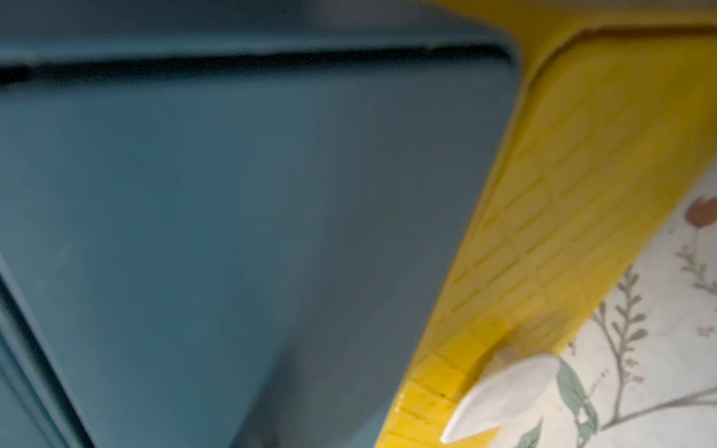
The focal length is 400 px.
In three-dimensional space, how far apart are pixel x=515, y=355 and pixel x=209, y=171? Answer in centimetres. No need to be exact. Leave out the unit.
11
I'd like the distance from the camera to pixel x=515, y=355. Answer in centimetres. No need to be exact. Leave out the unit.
12
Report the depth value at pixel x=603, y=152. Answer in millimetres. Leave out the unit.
86
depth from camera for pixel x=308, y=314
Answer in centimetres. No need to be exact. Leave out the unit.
7
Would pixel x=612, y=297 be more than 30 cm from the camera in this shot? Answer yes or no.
No.
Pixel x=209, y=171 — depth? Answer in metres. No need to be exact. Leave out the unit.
0.04
